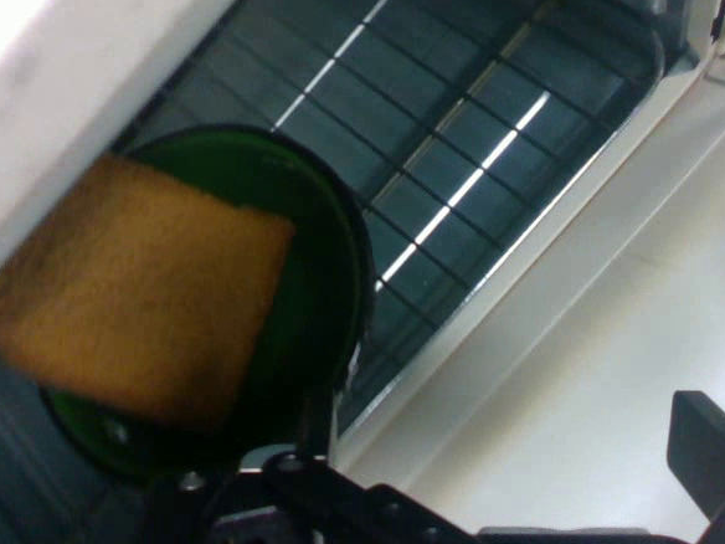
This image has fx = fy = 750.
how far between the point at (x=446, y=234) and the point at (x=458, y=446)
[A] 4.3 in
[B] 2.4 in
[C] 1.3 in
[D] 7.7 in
A
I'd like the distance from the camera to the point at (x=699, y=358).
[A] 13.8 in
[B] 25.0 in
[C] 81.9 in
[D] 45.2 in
A
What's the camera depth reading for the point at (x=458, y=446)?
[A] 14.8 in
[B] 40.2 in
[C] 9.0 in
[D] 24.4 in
A
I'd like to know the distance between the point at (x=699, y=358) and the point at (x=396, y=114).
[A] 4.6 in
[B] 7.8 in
B
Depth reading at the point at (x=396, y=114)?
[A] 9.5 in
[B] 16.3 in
B
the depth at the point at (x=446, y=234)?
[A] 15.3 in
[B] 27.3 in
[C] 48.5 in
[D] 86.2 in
A
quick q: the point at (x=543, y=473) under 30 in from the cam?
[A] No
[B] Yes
B
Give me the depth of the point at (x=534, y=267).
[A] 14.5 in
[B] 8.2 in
A
